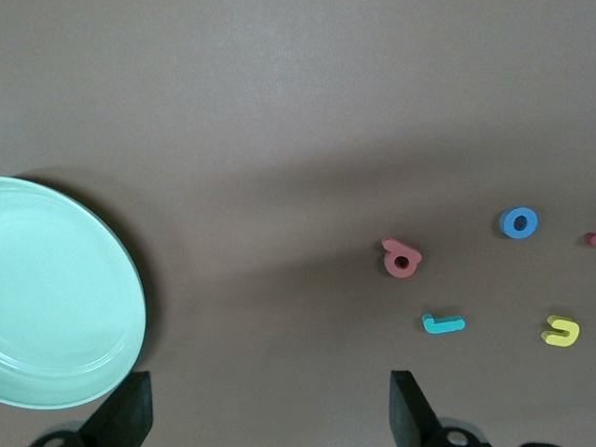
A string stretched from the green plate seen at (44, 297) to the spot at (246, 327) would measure 6.6 inches.
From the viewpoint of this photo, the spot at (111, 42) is 11.1 inches away.
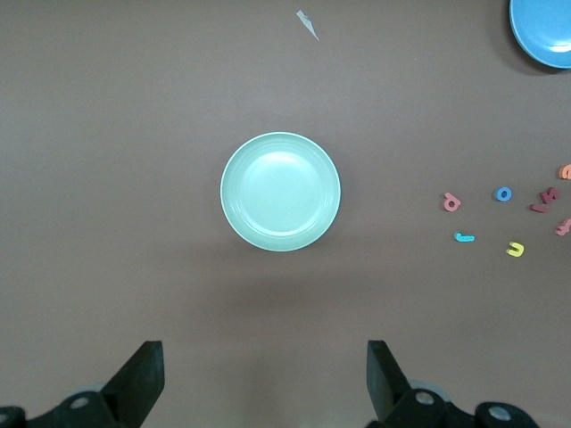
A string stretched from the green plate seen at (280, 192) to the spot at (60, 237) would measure 15.7 inches.
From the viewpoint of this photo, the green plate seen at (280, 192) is 23.2 inches away.
